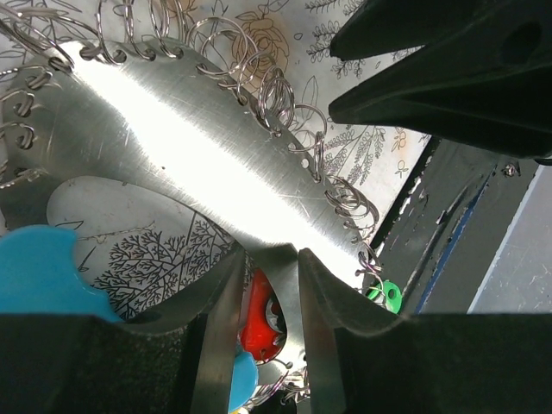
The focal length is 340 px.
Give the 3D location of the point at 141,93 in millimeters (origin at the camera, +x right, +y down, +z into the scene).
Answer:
(-48, -41, 116)

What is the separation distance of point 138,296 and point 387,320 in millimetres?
99

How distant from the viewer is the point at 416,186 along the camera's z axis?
205mm

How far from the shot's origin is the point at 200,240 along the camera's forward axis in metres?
0.141

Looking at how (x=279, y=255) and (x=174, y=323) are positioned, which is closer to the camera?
(x=174, y=323)

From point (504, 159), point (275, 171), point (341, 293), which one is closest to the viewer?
point (341, 293)

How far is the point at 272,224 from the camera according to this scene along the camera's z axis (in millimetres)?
148

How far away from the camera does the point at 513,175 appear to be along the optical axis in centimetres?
25.4

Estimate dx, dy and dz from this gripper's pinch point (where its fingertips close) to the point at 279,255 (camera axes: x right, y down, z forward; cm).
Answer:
(0.5, 0.1, 0.3)

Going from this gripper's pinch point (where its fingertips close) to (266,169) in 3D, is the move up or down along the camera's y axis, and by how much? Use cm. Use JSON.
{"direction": "up", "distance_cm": 3.6}

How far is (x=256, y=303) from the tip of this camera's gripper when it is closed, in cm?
2.4

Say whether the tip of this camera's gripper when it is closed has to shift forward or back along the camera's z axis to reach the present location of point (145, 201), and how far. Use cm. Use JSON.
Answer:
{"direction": "back", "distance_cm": 2.3}

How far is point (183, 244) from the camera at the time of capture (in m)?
0.137

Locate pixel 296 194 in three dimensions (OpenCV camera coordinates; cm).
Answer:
(0.8, -0.8, 15.1)

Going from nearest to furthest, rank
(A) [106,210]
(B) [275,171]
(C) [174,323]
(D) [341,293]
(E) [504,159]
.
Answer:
1. (C) [174,323]
2. (D) [341,293]
3. (A) [106,210]
4. (B) [275,171]
5. (E) [504,159]

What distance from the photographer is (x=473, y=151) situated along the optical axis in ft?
0.742

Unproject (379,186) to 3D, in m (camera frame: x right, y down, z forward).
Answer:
(0.058, -0.014, 0.189)

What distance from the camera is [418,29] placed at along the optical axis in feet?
0.421

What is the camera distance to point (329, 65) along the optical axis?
159mm

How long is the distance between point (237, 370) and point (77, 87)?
0.407ft

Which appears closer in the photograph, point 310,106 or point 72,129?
point 72,129

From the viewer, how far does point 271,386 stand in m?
0.167

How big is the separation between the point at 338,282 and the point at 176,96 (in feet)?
0.283

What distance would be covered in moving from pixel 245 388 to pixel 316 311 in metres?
0.083

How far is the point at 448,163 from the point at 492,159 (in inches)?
1.98

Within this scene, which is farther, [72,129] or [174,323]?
[72,129]
